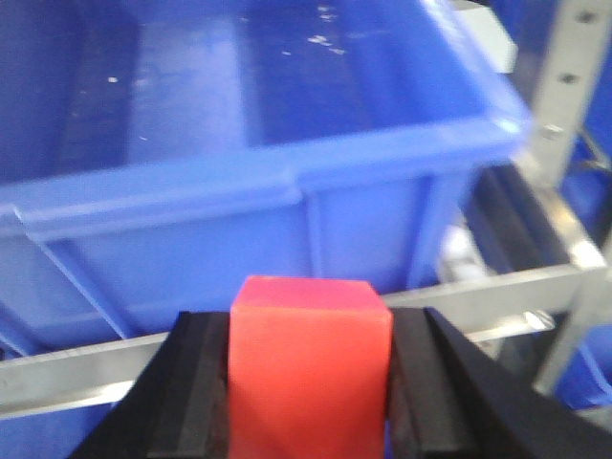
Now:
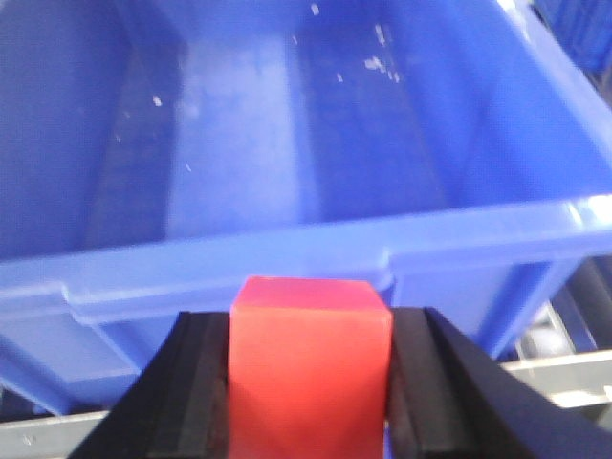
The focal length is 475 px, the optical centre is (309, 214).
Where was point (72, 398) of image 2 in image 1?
[37, 340]
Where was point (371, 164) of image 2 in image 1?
[315, 130]
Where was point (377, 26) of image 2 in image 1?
[321, 7]
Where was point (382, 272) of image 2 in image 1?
[288, 186]
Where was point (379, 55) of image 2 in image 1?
[324, 34]
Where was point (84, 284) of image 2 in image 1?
[33, 204]
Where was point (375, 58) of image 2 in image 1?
[319, 36]
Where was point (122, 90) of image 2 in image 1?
[78, 71]
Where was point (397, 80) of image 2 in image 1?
[340, 55]
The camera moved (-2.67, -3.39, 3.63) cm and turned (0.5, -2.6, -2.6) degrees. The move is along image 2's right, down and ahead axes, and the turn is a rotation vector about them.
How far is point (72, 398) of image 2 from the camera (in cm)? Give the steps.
Match in image 1: (37, 340)
Lens distortion: small
Without the rotation = (37, 340) rotated by (-0.5, 2.6, 2.6) degrees = (59, 330)
Shift in y = 330 - 398 = -68 px
Pixels from centre = 330 - 214 = 116 px
Depth = (focal length * move down - pixels from centre * move ahead) / shift = (475 * (-3.39) - 116 * 3.63) / (-68) = (-1610.25 - 421.08) / (-68) = -2031.33 / (-68) = 29.9 cm
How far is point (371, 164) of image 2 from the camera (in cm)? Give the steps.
Match in image 1: (315, 130)
Lens distortion: small
Without the rotation = (315, 130) rotated by (-0.5, 2.6, 2.6) degrees = (340, 135)
Shift in x = 340 - 371 = -31 px
Pixels from centre = 340 - 309 = 31 px
Depth = (focal length * move right - pixels from centre * move ahead) / shift = (475 * (-2.67) - 31 * 3.63) / (-31) = (-1268.25 - 112.53) / (-31) = -1380.78 / (-31) = 44.5 cm
